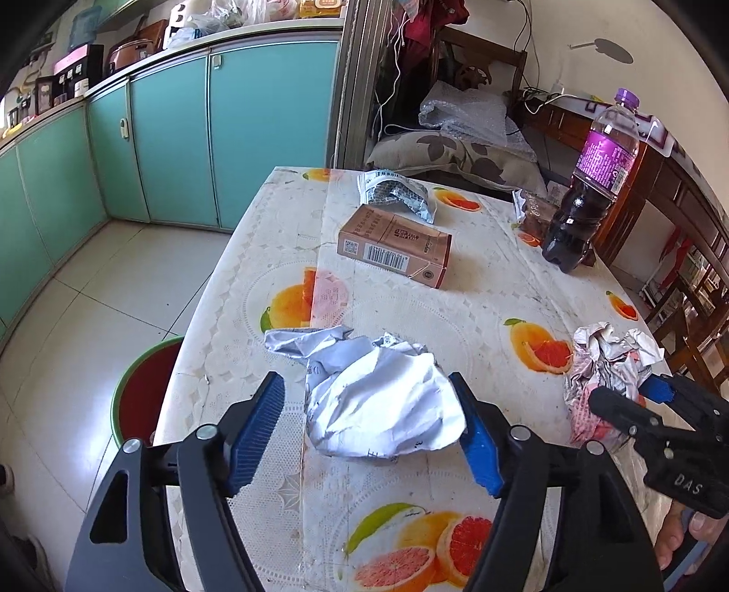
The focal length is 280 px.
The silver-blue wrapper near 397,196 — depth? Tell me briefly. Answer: About 285 mm.
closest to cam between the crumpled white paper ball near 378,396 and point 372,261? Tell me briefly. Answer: The crumpled white paper ball near 378,396, by the look of it.
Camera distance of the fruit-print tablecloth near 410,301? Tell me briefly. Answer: About 203 mm from the camera.
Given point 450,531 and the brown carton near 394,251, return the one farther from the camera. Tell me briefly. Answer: The brown carton near 394,251 is deeper.
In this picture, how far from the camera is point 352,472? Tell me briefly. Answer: Depth: 116 mm.
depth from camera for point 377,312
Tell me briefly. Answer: About 190 mm from the camera.
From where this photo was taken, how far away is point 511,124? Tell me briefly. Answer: Maybe 628 mm.
